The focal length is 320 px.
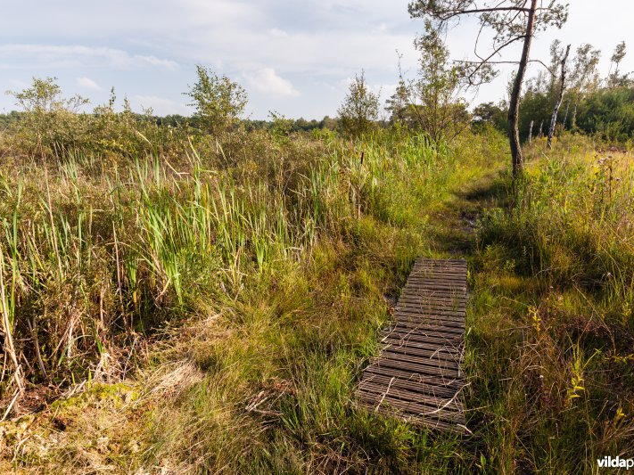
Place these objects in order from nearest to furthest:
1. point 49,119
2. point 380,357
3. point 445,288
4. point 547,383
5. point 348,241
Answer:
point 547,383, point 380,357, point 445,288, point 348,241, point 49,119

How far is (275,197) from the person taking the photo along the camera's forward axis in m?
3.48

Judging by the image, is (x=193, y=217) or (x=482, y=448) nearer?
(x=482, y=448)

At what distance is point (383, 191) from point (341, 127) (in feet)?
32.5

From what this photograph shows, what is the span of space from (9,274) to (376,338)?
2.47 meters

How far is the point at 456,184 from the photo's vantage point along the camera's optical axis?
22.7ft

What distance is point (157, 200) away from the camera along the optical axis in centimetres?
280

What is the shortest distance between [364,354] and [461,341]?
695 millimetres

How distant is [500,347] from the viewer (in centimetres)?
218

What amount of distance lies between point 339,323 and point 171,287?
52.4 inches

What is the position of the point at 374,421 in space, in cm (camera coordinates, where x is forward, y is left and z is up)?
(170, -30, -97)

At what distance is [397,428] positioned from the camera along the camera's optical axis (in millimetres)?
1574

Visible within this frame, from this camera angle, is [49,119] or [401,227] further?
[49,119]

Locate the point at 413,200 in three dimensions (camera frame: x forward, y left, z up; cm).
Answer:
(513, -152, 58)

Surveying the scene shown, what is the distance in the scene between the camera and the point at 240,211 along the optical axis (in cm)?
344

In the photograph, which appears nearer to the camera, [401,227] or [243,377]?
[243,377]

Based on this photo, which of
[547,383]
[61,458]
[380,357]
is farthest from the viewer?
[380,357]

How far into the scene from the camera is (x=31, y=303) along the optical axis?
1.87 meters

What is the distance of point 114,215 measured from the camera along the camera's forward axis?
2.45m

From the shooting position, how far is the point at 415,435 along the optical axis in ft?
5.31

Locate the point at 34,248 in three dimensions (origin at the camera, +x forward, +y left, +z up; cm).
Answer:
(196, 177, -7)

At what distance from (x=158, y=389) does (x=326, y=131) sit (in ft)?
24.9

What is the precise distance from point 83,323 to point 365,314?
2.02 m
